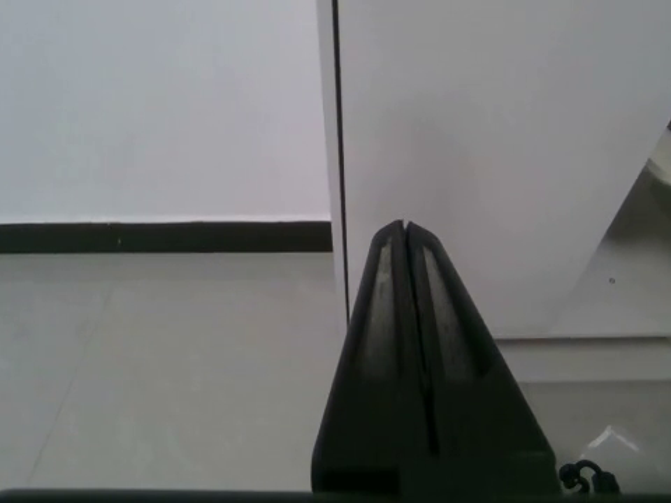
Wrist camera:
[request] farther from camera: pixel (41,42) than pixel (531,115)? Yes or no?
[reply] yes
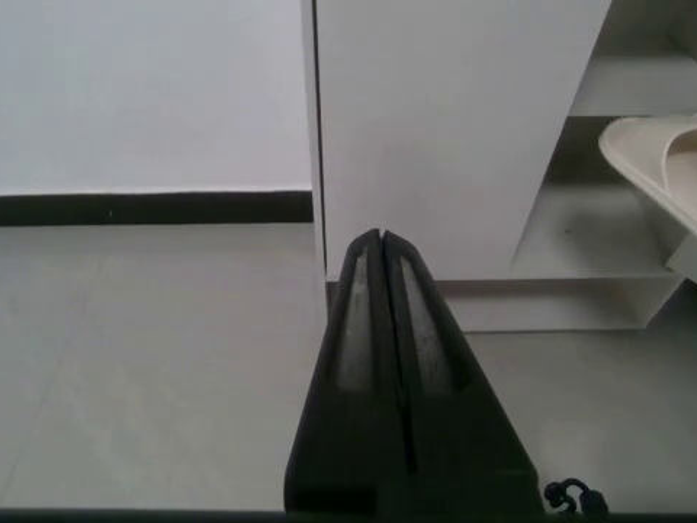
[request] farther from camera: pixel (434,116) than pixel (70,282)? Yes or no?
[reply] no
